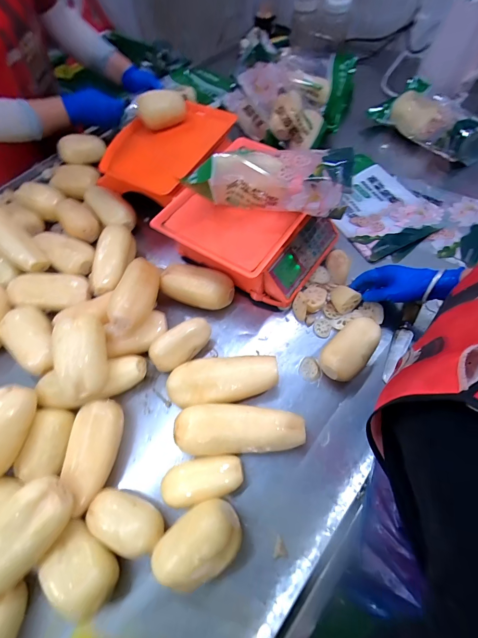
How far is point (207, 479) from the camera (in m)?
0.43
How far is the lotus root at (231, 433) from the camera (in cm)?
46.9
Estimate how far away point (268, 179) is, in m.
0.46
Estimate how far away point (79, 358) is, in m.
0.46
